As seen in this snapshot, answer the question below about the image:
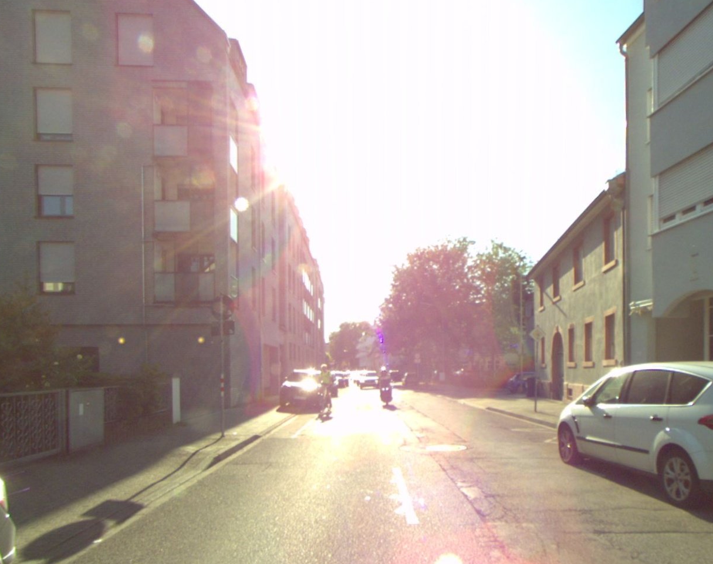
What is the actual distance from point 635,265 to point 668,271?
2.70 m

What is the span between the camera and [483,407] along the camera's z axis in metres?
21.3

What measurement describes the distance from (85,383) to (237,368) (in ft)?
34.5

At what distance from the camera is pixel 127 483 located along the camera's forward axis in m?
7.99

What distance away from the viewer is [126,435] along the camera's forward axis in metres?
11.5

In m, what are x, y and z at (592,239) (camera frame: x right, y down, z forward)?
(8.13, -1.39, 18.24)

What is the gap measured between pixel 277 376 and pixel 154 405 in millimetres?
20892

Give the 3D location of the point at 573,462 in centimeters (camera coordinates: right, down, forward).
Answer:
(344, 282, 786)

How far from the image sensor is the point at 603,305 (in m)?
16.8

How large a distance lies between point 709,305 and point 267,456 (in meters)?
11.1

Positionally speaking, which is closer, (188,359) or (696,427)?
(696,427)

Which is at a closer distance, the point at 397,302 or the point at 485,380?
the point at 485,380

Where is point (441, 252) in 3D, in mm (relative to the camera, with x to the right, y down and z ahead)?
(10364, -3160, 64430)

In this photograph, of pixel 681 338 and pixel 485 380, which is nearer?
pixel 681 338

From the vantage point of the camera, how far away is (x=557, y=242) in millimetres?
22080

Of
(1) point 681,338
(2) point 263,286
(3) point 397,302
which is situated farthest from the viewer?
(3) point 397,302

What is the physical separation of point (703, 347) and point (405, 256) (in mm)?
51778

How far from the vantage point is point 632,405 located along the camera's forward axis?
6.55 metres

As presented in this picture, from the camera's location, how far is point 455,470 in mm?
7975

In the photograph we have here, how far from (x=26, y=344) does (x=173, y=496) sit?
837 cm

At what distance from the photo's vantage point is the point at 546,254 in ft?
79.2

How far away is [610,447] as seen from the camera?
260 inches

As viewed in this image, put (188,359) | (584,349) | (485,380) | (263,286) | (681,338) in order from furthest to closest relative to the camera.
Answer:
(485,380), (263,286), (188,359), (584,349), (681,338)
